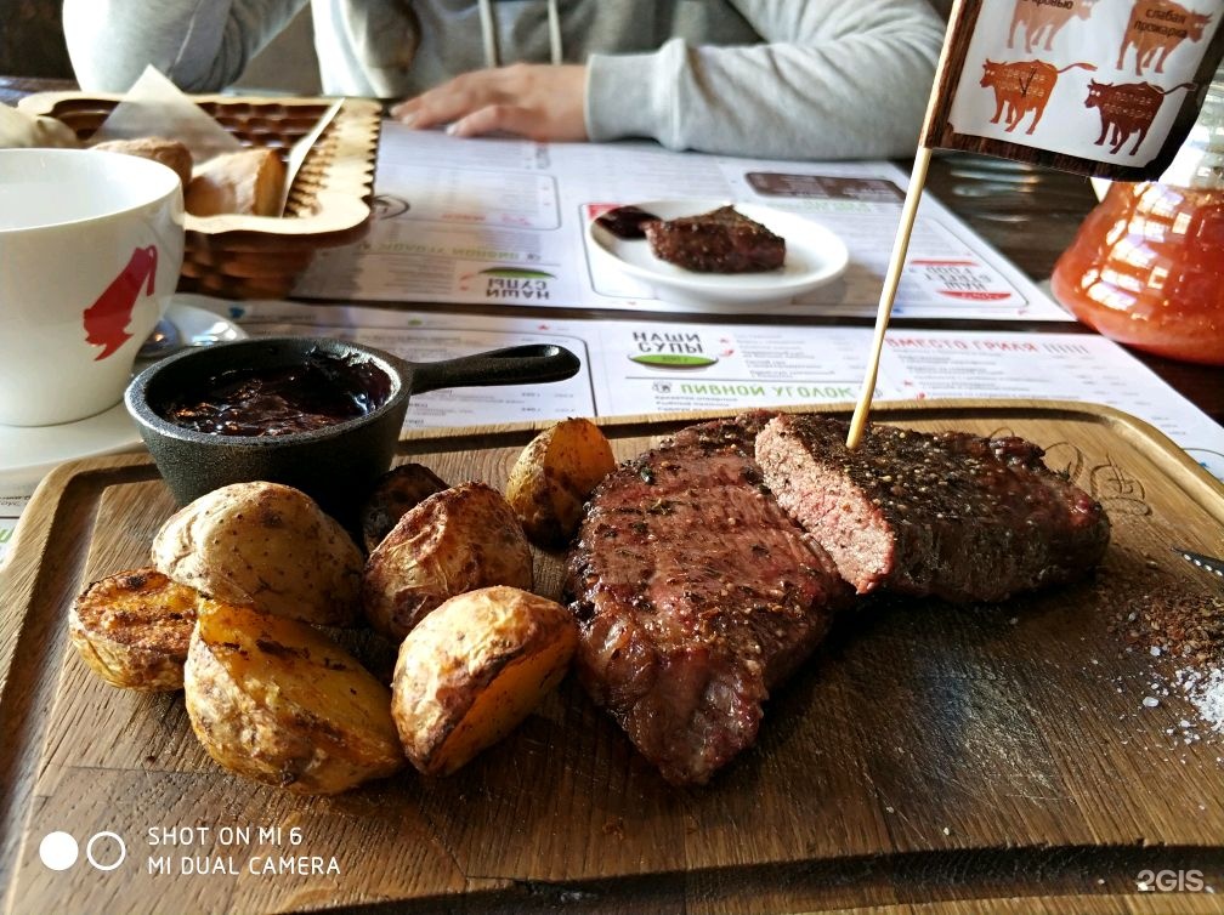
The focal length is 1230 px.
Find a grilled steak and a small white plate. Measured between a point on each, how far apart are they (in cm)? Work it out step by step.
Grilled steak: pixel (693, 597), depth ≈ 36.3 cm
Small white plate: pixel (726, 288), depth ≈ 60.1 cm
Difference in the image plane ≈ 12.8 cm
Depth difference = 60.1 − 36.3 = 23.8 cm
Distance = √(difference in the image plane² + depth difference²) = √(12.8² + 23.8²) = 27.0 cm
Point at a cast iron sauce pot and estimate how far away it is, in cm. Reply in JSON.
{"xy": [327, 447], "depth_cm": 37.0}
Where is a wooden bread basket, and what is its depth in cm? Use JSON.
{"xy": [309, 199], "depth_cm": 57.2}
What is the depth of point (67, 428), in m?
0.448
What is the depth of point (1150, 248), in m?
0.558
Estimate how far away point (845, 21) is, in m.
0.900
